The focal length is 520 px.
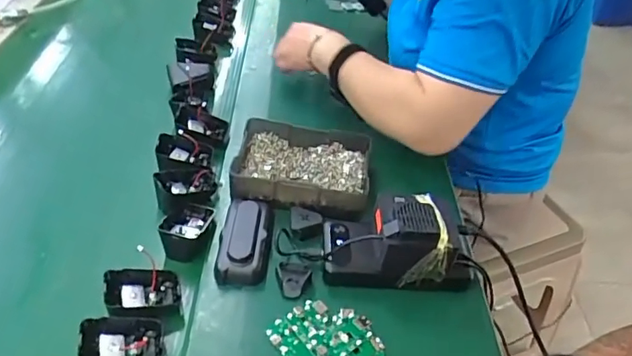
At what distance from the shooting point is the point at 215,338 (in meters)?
0.474

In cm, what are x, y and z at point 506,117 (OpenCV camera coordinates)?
(26.6, -8.5, 72.5)

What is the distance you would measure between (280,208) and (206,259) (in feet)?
0.352

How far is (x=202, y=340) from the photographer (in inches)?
18.51

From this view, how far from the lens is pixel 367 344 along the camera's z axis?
482 millimetres

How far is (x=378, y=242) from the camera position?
0.507 m

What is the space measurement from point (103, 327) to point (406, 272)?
0.945ft

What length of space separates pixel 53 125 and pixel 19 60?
0.143 metres

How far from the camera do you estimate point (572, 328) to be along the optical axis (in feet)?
4.710

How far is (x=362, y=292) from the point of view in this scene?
0.540 metres

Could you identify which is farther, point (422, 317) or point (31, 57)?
point (31, 57)

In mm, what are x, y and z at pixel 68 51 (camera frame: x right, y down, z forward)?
(-404, -207, 847)

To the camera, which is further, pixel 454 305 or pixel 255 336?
pixel 454 305

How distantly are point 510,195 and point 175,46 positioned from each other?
58.4cm

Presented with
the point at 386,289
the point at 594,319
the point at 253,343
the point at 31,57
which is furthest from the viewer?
the point at 594,319

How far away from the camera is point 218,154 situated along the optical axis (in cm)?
68.6

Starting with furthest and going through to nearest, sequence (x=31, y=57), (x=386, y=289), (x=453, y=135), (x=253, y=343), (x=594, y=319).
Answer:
(x=594, y=319)
(x=31, y=57)
(x=453, y=135)
(x=386, y=289)
(x=253, y=343)

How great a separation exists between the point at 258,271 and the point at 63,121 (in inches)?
19.04

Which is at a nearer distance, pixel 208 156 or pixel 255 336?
pixel 255 336

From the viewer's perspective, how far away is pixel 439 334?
1.800 ft

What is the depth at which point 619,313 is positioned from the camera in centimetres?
150.3

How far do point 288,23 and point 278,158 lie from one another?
55.9cm

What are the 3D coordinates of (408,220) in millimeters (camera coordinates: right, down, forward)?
(90, 41, 503)
